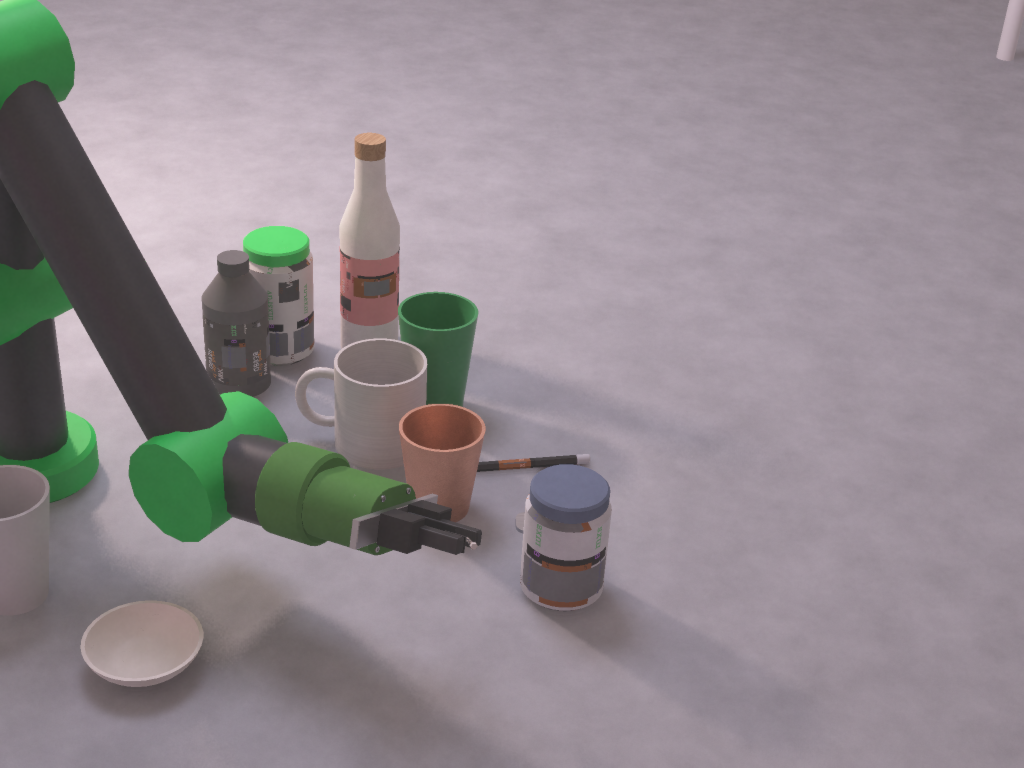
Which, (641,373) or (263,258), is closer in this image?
(263,258)

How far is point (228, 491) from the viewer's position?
1.129m

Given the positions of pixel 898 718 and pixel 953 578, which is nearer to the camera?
pixel 898 718

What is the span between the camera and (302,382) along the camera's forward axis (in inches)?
53.97

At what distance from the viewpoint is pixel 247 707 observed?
1.107 meters

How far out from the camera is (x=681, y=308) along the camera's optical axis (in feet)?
5.471

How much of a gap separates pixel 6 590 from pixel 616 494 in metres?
0.531

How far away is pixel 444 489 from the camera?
1.281 meters

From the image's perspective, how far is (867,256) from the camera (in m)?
1.804

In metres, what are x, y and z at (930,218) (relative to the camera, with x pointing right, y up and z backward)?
(0.535, 0.211, -1.907)

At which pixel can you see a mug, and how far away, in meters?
(370, 405), 1.337 meters

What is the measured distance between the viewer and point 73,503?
1.305m

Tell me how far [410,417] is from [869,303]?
649 mm

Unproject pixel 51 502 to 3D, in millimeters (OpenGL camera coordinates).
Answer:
(-402, -103, -1303)

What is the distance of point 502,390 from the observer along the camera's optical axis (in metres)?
1.501

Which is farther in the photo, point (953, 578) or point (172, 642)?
point (953, 578)

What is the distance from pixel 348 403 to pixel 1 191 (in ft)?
1.159

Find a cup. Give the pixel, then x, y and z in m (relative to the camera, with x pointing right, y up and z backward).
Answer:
(441, 343), at (-0.065, 0.038, -1.385)

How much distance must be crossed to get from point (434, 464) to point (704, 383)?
384 mm
